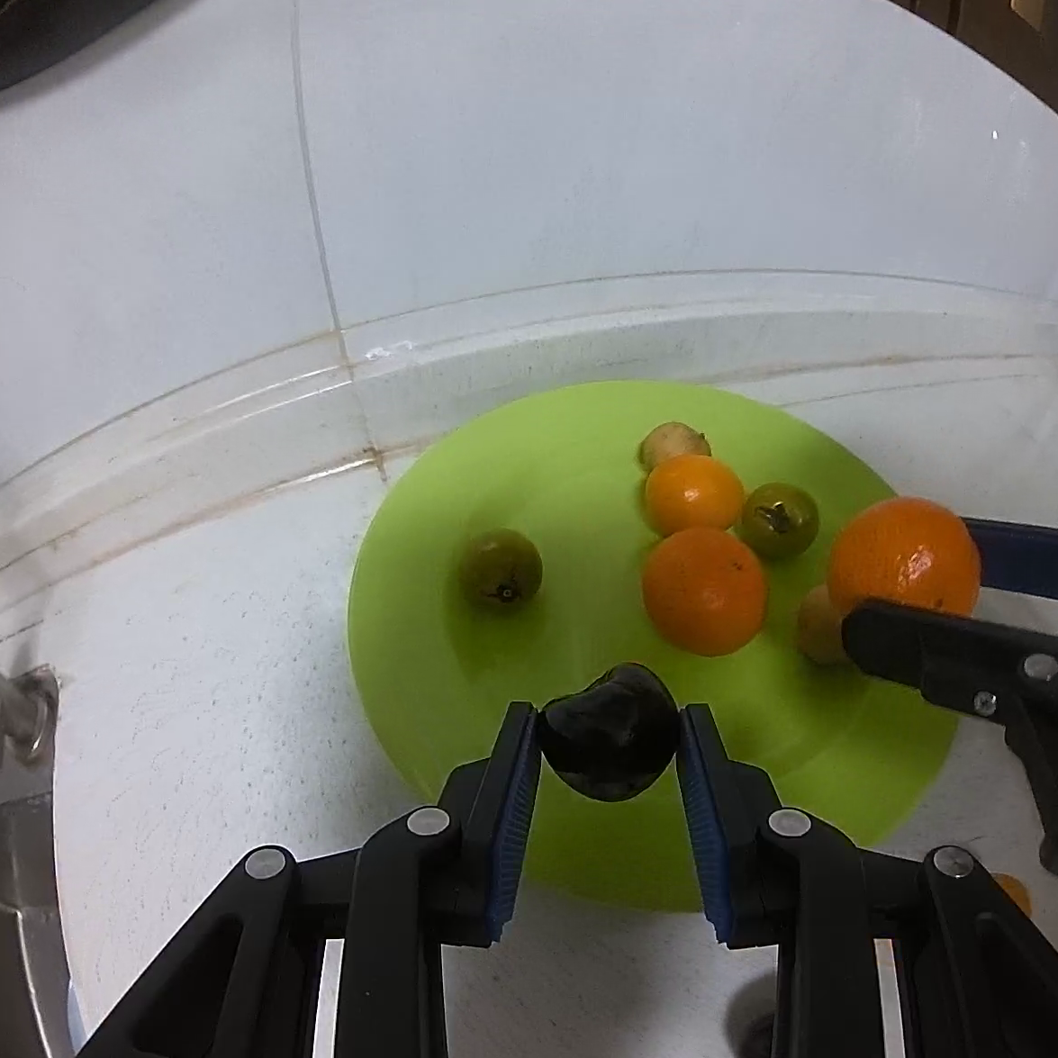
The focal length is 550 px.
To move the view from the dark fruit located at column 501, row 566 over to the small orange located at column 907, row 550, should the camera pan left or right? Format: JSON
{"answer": "right"}
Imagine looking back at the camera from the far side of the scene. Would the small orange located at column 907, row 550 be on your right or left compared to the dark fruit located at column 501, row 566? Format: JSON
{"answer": "left"}
